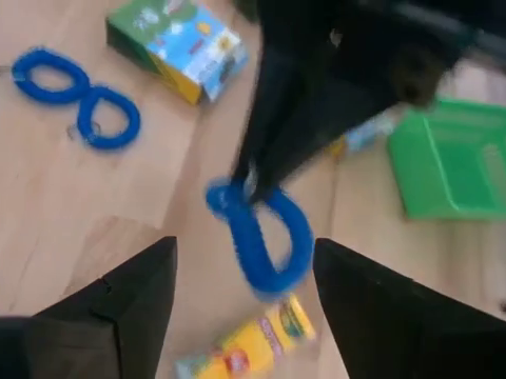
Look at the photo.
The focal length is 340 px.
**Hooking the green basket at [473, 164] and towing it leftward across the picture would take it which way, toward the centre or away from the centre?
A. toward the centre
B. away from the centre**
A.

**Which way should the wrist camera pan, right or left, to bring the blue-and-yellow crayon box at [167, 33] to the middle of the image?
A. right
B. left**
B.

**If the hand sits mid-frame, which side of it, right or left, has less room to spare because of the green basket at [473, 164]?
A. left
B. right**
B.

